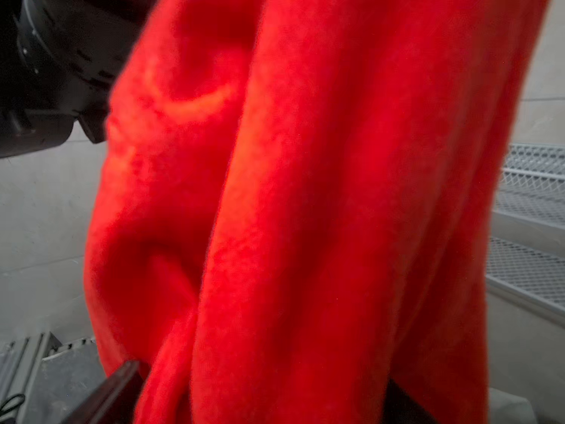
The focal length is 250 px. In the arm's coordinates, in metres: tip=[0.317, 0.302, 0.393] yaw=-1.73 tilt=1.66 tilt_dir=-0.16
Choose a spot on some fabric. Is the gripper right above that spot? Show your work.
Fabric: at (309, 125)
Going straight down, the gripper lands at: (247, 372)
Gap right in the picture ≈ 0.012 m
Gap up in the picture ≈ -0.016 m (measured in the arm's xy plane; from this camera angle, the point appears above the landing spot)
Picture right, in the arm's axes = (cos(yaw), sin(yaw)) = (cos(-1.73), sin(-1.73)) = (-0.159, -0.987)
Picture up, in the arm's axes = (-sin(yaw), cos(yaw)) = (0.987, -0.159)
Move = gap right * picture right + gap up * picture up = 0.012 * (-0.159, -0.987) + (-0.016) * (0.987, -0.159) = (-0.018, -0.009) m
Target = tip + move = (0.317, 0.302) + (-0.018, -0.009) = (0.299, 0.293) m
Length of the move = sqrt((-0.018)^2 + (-0.009)^2) = 0.02012 m
Lined up (within 0.02 m)? 0.02012 >= 0.02, so no
